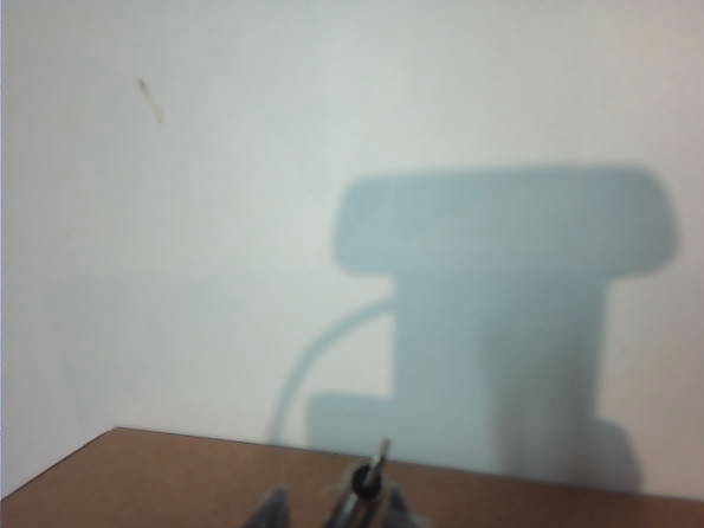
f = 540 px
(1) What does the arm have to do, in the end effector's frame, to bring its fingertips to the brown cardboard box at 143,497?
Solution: left: 64 mm / down: 53 mm / forward: 44 mm
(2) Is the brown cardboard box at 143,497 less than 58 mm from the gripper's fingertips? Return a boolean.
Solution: false
